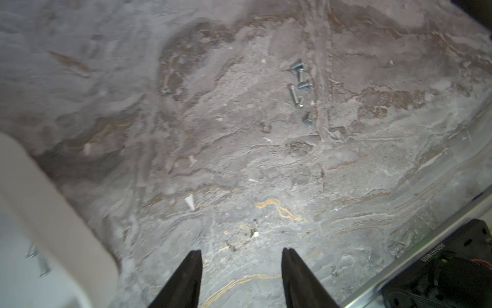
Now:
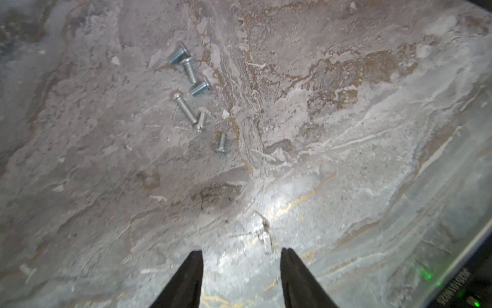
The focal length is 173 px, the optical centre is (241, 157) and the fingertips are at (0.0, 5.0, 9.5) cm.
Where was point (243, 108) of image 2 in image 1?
[322, 102]
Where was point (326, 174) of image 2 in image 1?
[362, 153]
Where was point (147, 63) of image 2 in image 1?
[278, 66]
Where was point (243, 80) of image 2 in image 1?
[325, 87]
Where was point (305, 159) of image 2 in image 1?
[351, 141]
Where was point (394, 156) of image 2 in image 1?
[404, 155]
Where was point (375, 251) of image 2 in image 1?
[384, 211]
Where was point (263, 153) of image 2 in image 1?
[328, 130]
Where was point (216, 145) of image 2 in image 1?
[304, 119]
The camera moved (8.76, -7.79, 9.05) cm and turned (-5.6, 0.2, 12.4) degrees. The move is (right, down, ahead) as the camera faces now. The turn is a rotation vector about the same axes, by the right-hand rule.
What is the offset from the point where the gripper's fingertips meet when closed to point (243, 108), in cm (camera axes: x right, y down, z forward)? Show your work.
Same point in image 1: (322, 102)
Lens distortion: small
Corrected for the turn = (322, 102) rotated by (5.6, -0.2, -12.4) degrees = (309, 66)
Disparity in x = 309 − 243 = 66 px
Pixels from centre = 309 − 241 = 68 px
Depth = (focal length × move right − pixels from centre × move ahead) ÷ disparity = (173 × 8.76 − 68 × 9.05) ÷ 66 = (1515.48 − 615.4) ÷ 66 = 900.08 ÷ 66 = 13.6 cm
Right of the camera ≈ 0.1 cm
Down from the camera ≈ -3.6 cm
From the fingertips = (right, down, depth) − fingertips = (0.1, -3.6, 13.6) − (0.0, 5.0, 9.5) = (0.1, -8.6, 4.1) cm
Would the fingertips close on that exact spot? no
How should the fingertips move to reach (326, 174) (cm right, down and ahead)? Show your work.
Same point in image 1: (362, 153)
Lens distortion: small
Corrected for the turn = (362, 153) rotated by (5.6, -0.2, -12.4) degrees = (357, 110)
Disparity in y = 110 − 174 = -64 px
Pixels from centre = 110 − 157 = -47 px
Depth = (focal length × move down − pixels from centre × move ahead) ÷ disparity = (173 × (-7.79) − (-47) × 9.05) ÷ (-64) = (-1347.67 − (-425.35)) ÷ (-64) = -922.32 ÷ (-64) = 14.4 cm
Right of the camera = (x − centre x) × depth ÷ focal length = (326 − 241) × 14.4 ÷ 173 = 7.1 cm
Down from the camera = (y − centre y) × depth ÷ focal length = (174 − 157) × 14.4 ÷ 173 = 1.4 cm
From the fingertips = (right, down, depth) − fingertips = (7.1, 1.4, 14.4) − (0.0, 5.0, 9.5) = (7.1, -3.6, 4.9) cm
Would the fingertips close on that exact spot? no
